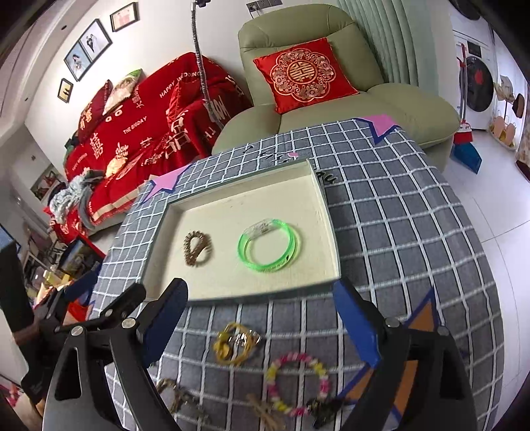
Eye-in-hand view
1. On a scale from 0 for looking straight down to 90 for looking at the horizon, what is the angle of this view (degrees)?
45 deg
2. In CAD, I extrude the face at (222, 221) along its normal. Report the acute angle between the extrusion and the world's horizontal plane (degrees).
89 deg
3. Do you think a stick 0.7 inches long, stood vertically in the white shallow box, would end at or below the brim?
Yep
